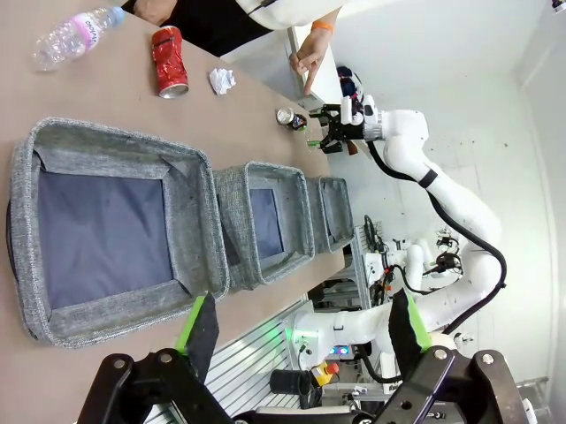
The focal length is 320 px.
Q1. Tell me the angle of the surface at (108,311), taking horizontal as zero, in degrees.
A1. 13°

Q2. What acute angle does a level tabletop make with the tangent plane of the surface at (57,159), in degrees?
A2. 15°

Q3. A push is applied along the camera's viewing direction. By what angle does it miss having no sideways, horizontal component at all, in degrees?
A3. 63°

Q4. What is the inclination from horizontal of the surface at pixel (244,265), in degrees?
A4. 76°

